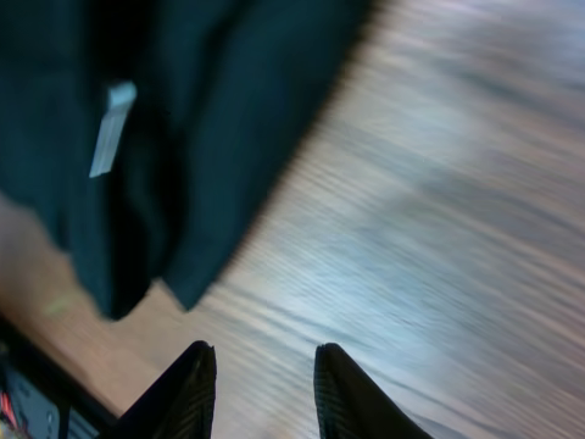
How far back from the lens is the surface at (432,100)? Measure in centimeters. Around 14.9 centimeters.
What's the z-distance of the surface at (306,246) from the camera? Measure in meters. Around 0.191 meters.
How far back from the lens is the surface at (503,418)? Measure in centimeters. Around 17.6 centimeters.
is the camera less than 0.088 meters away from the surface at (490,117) No.
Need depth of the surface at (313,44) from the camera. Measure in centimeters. Around 15.2 centimeters.
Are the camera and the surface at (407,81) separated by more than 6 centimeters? Yes.
